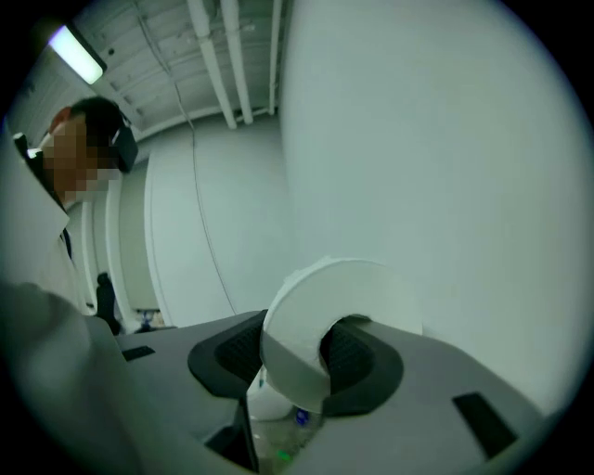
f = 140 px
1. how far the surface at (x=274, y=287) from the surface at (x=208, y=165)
117.7 centimetres.
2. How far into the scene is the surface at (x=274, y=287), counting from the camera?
109.5 centimetres.
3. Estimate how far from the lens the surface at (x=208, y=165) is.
100.9 centimetres.
